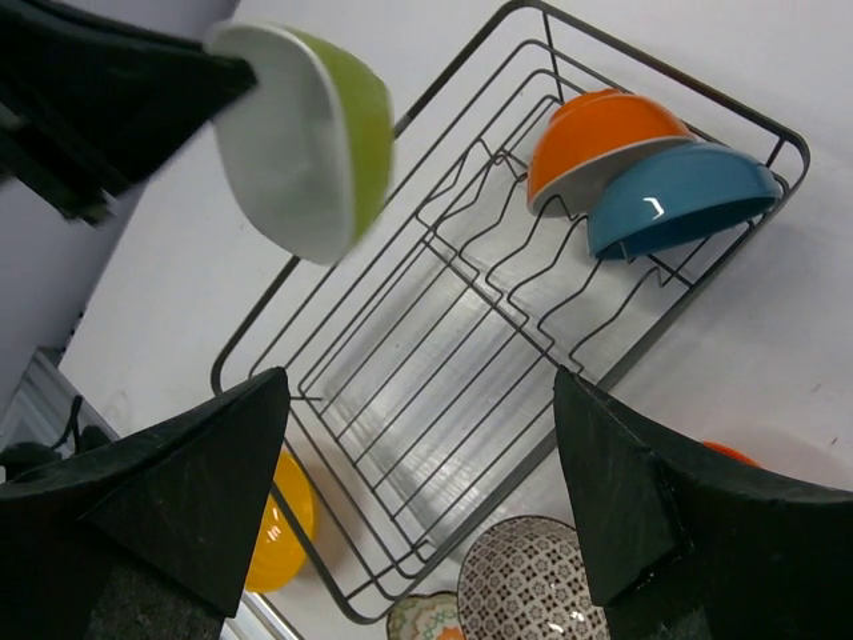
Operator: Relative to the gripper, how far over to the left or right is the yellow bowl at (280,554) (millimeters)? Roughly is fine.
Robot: left 138 mm
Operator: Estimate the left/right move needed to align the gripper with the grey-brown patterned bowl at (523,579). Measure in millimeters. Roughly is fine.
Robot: right 71 mm
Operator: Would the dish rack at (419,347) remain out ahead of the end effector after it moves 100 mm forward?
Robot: yes
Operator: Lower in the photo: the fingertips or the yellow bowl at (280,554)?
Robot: the yellow bowl at (280,554)
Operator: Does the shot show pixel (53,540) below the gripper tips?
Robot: yes
